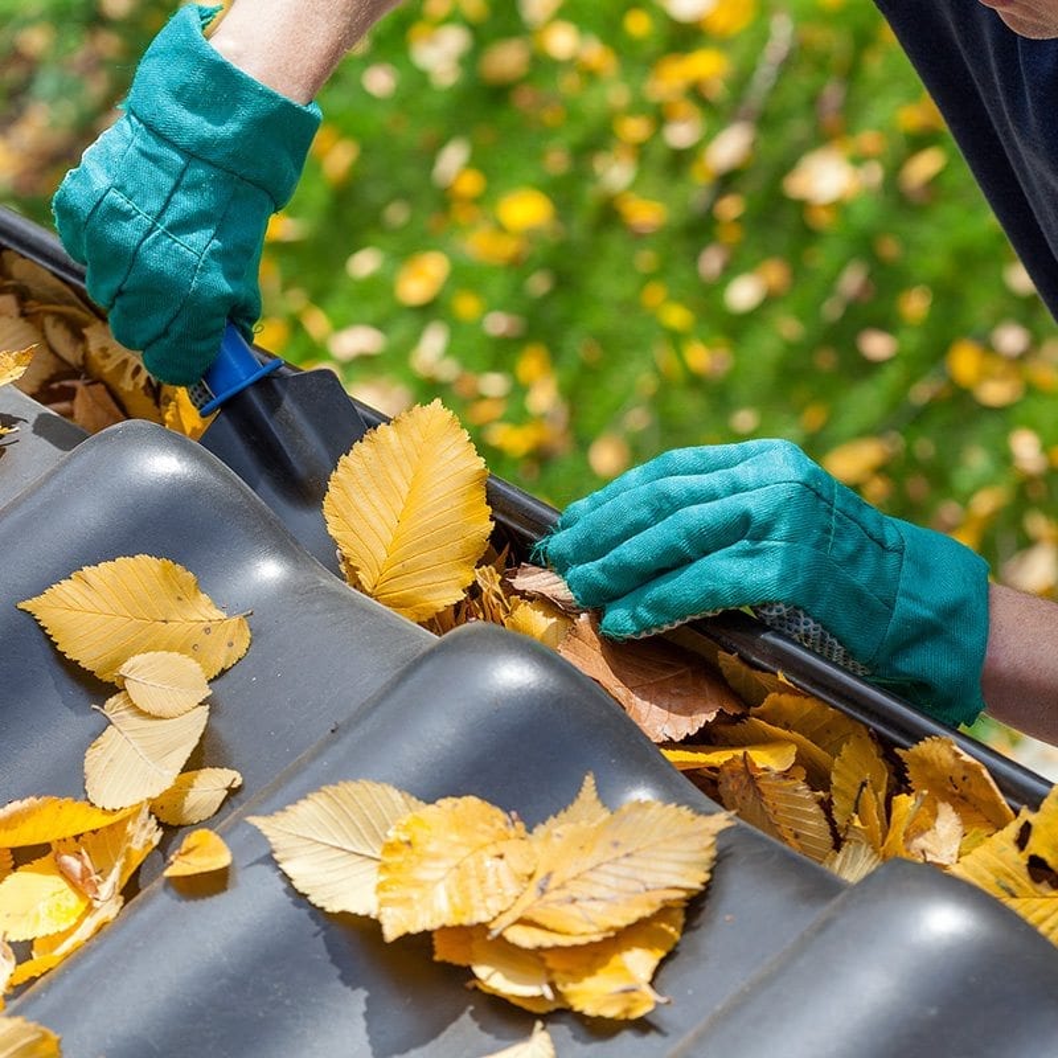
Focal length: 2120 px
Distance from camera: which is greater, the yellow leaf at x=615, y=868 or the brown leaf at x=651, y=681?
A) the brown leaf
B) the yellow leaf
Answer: A)
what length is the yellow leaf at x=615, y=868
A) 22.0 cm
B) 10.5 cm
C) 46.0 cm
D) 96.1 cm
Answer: B)
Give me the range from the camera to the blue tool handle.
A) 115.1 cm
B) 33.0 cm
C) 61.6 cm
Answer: A)
